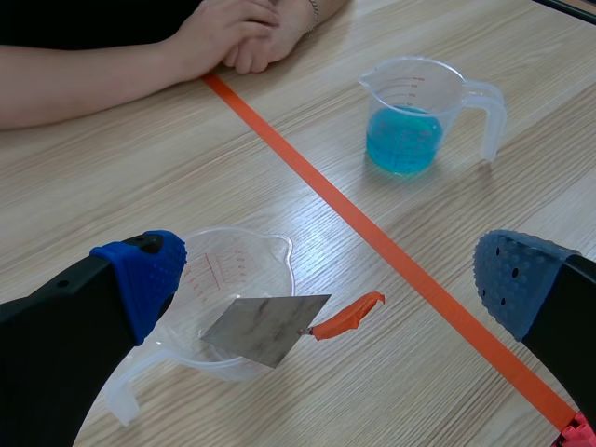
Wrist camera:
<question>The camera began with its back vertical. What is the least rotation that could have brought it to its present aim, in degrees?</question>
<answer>approximately 55 degrees</answer>
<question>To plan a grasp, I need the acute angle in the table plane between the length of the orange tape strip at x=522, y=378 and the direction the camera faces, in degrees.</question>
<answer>approximately 35 degrees</answer>
